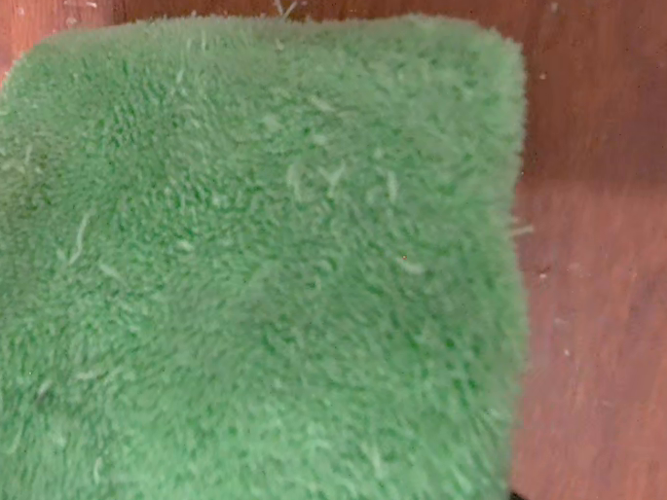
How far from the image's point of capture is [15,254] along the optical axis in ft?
0.303

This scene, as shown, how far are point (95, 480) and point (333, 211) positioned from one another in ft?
0.151

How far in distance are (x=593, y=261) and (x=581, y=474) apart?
1.95 inches

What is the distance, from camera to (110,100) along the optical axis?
103 millimetres

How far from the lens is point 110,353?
3.50 inches

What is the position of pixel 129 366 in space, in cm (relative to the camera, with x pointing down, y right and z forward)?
(1.5, -2.8, 8.9)

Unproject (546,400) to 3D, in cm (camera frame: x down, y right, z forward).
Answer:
(3.0, 4.4, 17.0)

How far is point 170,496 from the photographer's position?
0.280 feet

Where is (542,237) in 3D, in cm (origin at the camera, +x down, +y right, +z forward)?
(-0.4, 4.1, 15.4)

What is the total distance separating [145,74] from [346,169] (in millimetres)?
39

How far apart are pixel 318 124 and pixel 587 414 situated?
10.3cm

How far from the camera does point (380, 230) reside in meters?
0.093

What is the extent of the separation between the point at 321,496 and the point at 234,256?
0.030m

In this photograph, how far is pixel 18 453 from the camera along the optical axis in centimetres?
8.4

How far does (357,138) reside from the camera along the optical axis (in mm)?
98

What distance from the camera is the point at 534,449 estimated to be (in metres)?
0.175

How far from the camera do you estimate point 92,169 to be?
0.098 m

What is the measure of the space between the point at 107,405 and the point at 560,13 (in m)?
0.107
